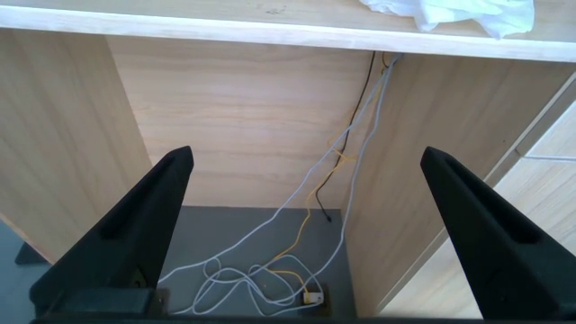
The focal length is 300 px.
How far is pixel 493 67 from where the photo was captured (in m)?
0.472

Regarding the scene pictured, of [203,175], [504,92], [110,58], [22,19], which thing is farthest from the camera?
[203,175]

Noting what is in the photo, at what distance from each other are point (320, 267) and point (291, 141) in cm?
50.3

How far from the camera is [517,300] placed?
8.1cm

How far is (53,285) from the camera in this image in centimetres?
7.0

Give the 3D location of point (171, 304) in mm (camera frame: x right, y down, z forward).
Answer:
(-430, 457, 1076)

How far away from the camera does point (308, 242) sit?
1.237m

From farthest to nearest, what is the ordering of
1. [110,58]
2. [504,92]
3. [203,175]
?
1. [203,175]
2. [110,58]
3. [504,92]

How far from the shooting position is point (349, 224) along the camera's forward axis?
1.202 m

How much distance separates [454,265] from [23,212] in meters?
0.859

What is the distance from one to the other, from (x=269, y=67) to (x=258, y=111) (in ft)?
0.500

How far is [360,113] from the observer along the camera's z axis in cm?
95.5

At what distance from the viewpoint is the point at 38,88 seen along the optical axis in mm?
569

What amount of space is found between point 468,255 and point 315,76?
0.830 m

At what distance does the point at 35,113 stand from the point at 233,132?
0.536m

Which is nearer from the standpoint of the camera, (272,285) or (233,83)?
(233,83)

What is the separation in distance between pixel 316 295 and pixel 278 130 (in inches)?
23.98

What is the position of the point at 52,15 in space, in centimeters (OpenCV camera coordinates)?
(-19.7, -13.1, 24.4)

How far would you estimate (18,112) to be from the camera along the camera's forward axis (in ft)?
1.742

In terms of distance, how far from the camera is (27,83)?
0.545 m

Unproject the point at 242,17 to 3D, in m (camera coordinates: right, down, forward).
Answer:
(-0.043, -0.136, 0.258)

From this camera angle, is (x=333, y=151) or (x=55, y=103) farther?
(x=333, y=151)

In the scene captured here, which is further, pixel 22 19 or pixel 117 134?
pixel 117 134
